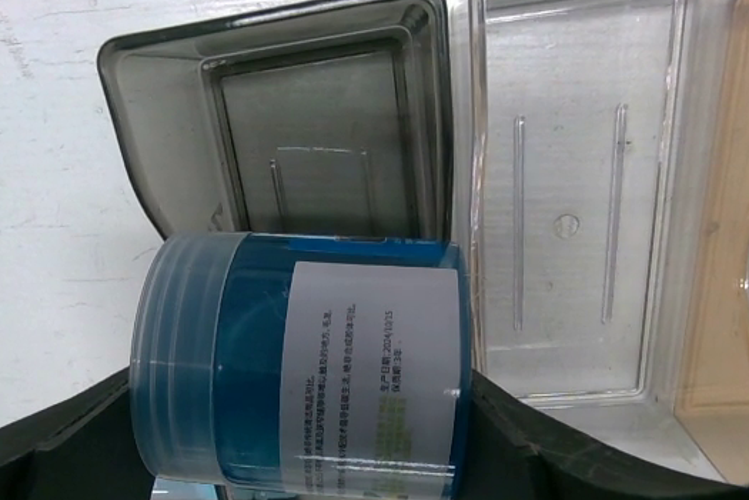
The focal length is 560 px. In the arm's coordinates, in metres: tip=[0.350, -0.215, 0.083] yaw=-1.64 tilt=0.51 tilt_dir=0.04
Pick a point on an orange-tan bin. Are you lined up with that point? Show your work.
Orange-tan bin: at (748, 245)
Spot straight below the gripper: (303, 370)
Offset right in the picture: about 0.149 m
Offset up in the picture: about 0.019 m
Picture right, in the arm's axes = (cos(yaw), sin(yaw)) = (cos(-1.64), sin(-1.64)) = (-0.069, -0.998)
Picture up, in the arm's axes = (-sin(yaw), cos(yaw)) = (0.998, -0.069)
Move = offset right * picture right + offset up * picture up = 0.149 * (-0.069, -0.998) + 0.019 * (0.998, -0.069) = (0.009, -0.150) m
Target = tip + move = (0.350, -0.215) + (0.009, -0.150) = (0.359, -0.365) m
Distance to move = sqrt(0.009^2 + (-0.150)^2) = 0.150 m
Lined up (within 0.02 m)? 0.150 >= 0.02, so no
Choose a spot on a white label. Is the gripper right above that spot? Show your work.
White label: at (307, 373)
Spot straight below the gripper: (303, 370)
Offset right in the picture: about 0.005 m
Offset up in the picture: about 0.017 m
Picture right, in the arm's axes = (cos(yaw), sin(yaw)) = (cos(-1.64), sin(-1.64)) = (-0.069, -0.998)
Picture up, in the arm's axes = (-sin(yaw), cos(yaw)) = (0.998, -0.069)
Move = offset right * picture right + offset up * picture up = 0.005 * (-0.069, -0.998) + 0.017 * (0.998, -0.069) = (0.017, -0.006) m
Target = tip + move = (0.350, -0.215) + (0.017, -0.006) = (0.367, -0.221) m
Distance to move = sqrt(0.017^2 + (-0.006)^2) = 0.018 m
Lined up (within 0.02 m)? 0.018 < 0.02, so yes
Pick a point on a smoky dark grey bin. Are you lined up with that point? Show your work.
Smoky dark grey bin: at (293, 102)
Spot straight below the gripper: (303, 370)
Offset right in the picture: about -0.010 m
Offset up in the picture: about 0.065 m
Picture right, in the arm's axes = (cos(yaw), sin(yaw)) = (cos(-1.64), sin(-1.64)) = (-0.069, -0.998)
Picture up, in the arm's axes = (-sin(yaw), cos(yaw)) = (0.998, -0.069)
Move = offset right * picture right + offset up * picture up = -0.010 * (-0.069, -0.998) + 0.065 * (0.998, -0.069) = (0.066, 0.005) m
Target = tip + move = (0.350, -0.215) + (0.066, 0.005) = (0.416, -0.210) m
Distance to move = sqrt(0.066^2 + 0.005^2) = 0.066 m
Lined up (within 0.02 m)? 0.066 >= 0.02, so no
